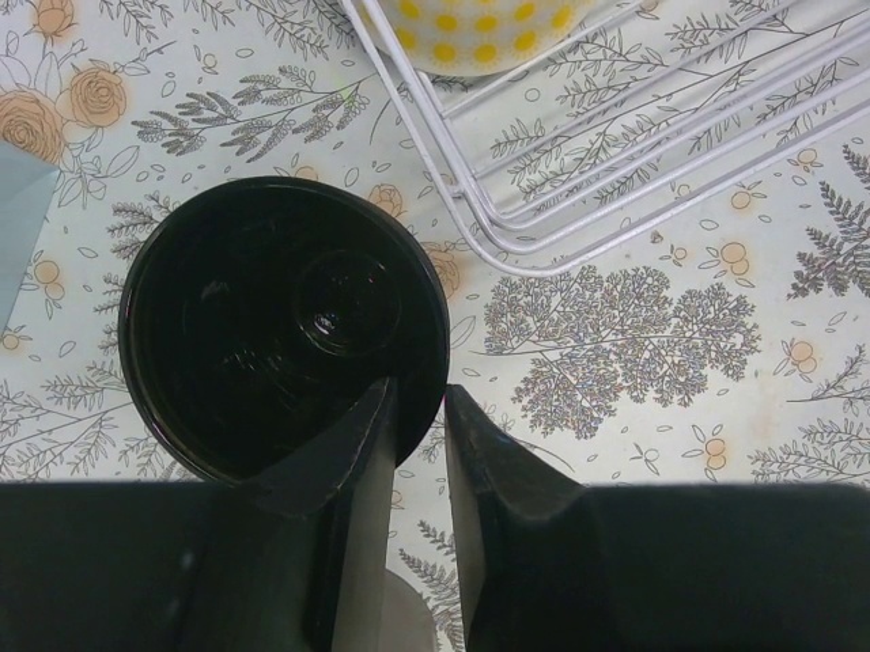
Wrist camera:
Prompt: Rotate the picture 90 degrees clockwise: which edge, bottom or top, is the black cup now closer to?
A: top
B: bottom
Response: A

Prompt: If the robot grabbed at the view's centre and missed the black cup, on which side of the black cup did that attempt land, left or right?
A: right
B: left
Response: A

